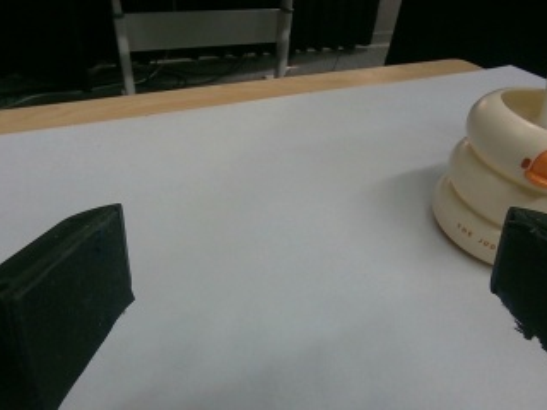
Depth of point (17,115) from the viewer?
That's 15.5 inches.
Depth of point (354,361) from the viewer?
That's 7.7 inches.
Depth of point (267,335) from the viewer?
That's 8.0 inches.
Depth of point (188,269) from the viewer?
That's 9.2 inches.
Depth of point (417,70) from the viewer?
That's 24.2 inches.
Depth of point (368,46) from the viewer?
That's 104.2 inches.
